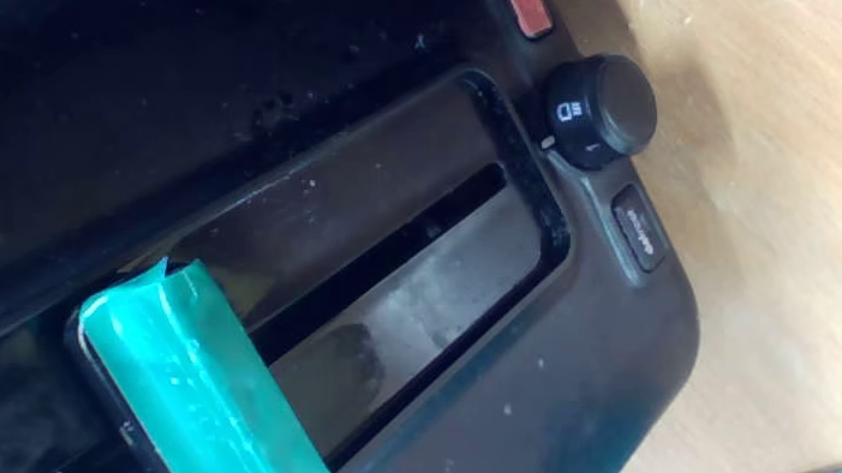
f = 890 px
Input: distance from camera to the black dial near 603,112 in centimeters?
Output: Roughly 28.6 centimetres
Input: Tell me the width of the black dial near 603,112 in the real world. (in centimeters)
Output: Roughly 3.8 centimetres
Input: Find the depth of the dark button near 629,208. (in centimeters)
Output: Roughly 31.8 centimetres
